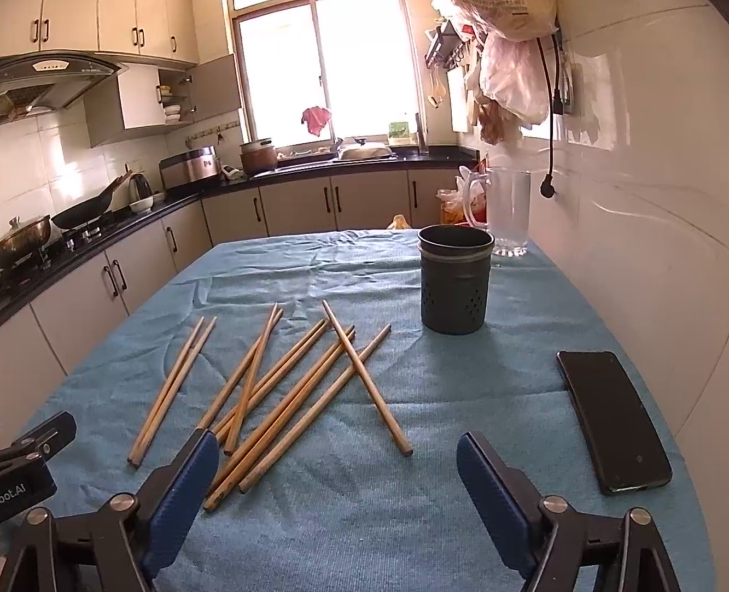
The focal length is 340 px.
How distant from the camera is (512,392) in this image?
0.264 meters

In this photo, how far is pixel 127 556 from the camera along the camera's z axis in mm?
39

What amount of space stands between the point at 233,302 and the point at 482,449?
435mm

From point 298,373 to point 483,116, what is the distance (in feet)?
3.591

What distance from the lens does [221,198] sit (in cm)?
160.7

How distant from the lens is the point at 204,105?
1825 mm

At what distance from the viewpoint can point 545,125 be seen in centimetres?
65.8

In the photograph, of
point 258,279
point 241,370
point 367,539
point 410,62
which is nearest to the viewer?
point 367,539

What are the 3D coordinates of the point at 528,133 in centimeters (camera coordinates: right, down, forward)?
(46.2, -46.8, 78.7)

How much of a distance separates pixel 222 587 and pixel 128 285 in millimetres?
1300

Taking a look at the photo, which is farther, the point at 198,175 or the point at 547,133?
the point at 198,175

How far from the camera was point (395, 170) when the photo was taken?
149.1 centimetres

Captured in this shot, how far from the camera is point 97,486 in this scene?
175mm

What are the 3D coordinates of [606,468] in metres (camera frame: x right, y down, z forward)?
(0.178, 0.114, 0.171)

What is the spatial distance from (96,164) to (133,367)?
179.0 centimetres

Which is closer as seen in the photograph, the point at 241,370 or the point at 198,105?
the point at 241,370

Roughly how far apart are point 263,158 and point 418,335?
1.846 metres

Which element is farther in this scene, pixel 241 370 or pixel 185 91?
pixel 185 91

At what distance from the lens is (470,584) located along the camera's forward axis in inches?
5.01

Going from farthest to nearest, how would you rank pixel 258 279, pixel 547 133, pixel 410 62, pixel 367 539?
pixel 410 62 > pixel 547 133 > pixel 258 279 > pixel 367 539

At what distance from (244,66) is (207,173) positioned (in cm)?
92.1

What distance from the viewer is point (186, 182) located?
60.76 inches

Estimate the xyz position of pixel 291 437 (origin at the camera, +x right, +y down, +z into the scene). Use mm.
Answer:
(-54, 105, 230)
